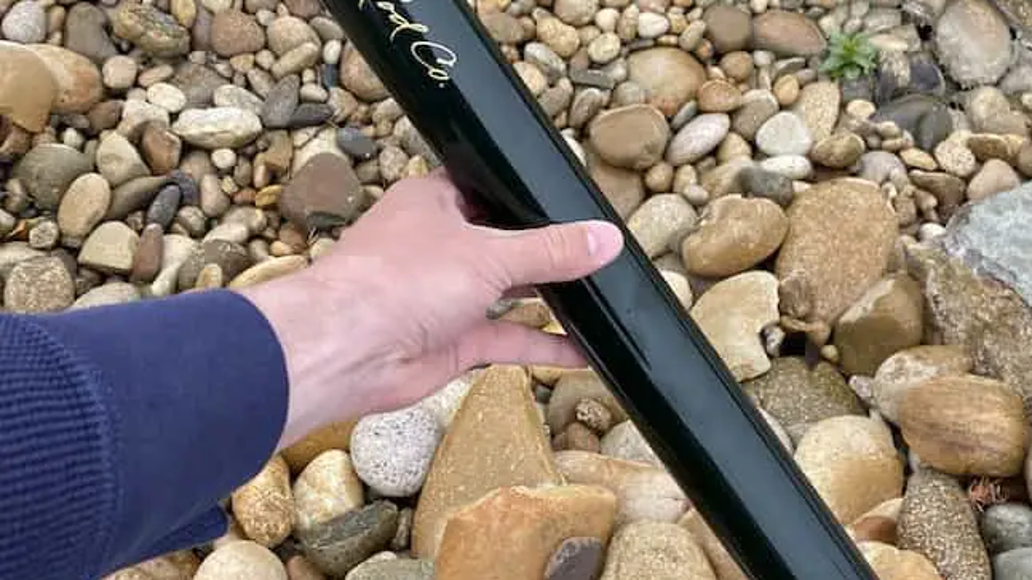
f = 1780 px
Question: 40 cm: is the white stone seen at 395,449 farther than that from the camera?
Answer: yes

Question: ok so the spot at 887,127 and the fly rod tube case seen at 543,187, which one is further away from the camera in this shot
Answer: Looks like the spot at 887,127.

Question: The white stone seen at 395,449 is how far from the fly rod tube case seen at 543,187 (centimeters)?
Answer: I'd say 19.6 cm.

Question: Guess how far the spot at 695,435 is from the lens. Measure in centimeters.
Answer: Its depth is about 86.5 cm.

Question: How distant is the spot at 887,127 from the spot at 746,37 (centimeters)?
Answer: That's roughly 11.4 cm.

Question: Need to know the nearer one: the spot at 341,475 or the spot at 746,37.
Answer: The spot at 341,475, I think.

